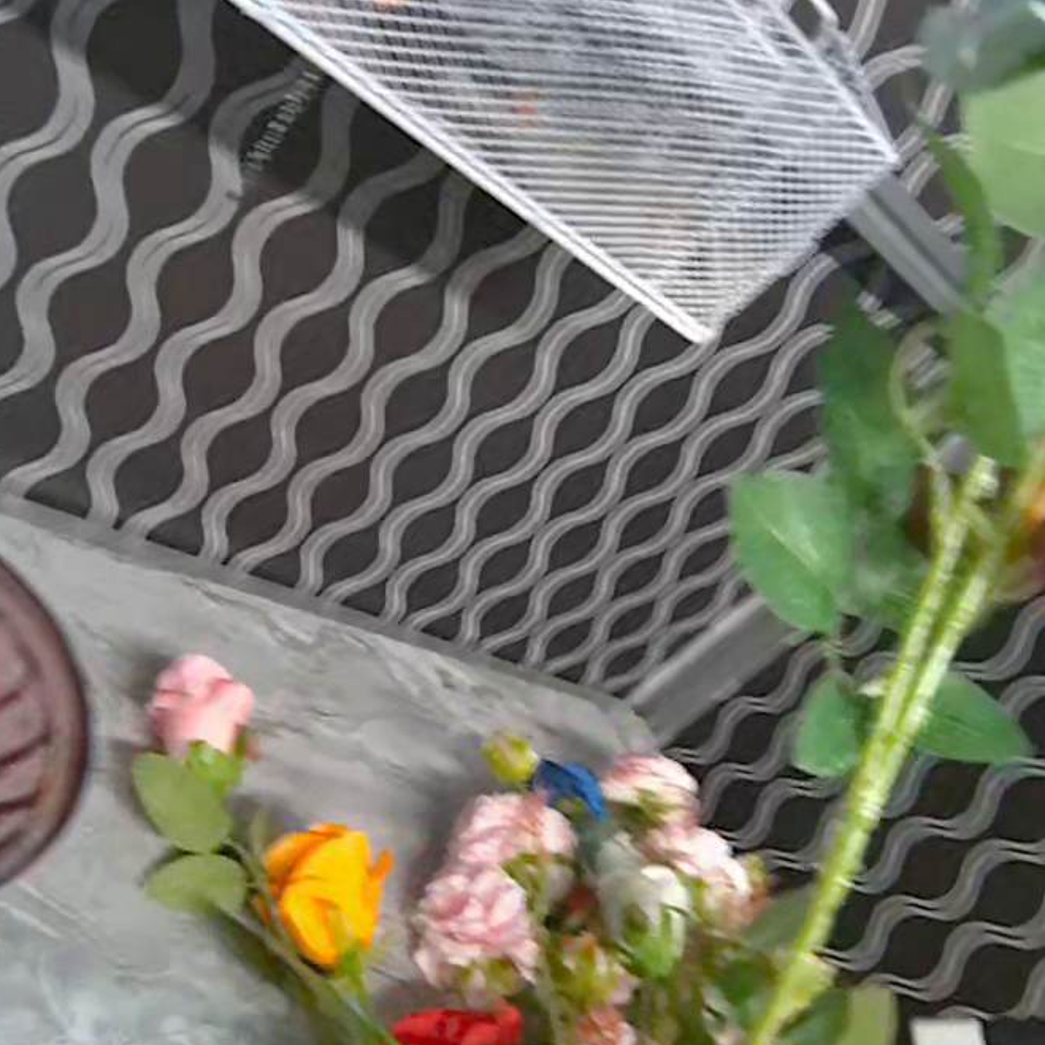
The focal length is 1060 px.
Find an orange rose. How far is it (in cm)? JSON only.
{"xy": [327, 872], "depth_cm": 52.2}
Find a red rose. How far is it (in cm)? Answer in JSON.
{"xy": [454, 1044], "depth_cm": 52.0}
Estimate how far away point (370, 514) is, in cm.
71.6
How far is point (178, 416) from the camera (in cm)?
61.8
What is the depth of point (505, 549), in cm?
78.0
